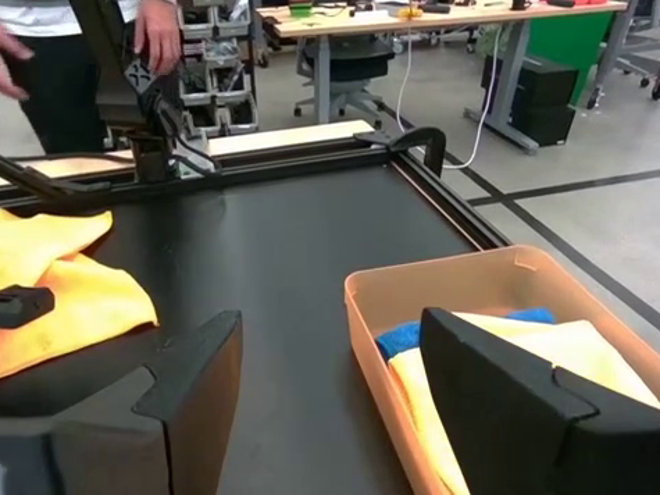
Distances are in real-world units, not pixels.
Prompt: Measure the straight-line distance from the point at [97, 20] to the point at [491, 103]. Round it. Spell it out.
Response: nine feet

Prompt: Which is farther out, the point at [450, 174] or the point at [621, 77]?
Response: the point at [621, 77]

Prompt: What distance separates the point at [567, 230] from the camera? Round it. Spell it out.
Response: seven feet

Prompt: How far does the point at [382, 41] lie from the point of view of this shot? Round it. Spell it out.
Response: nine feet

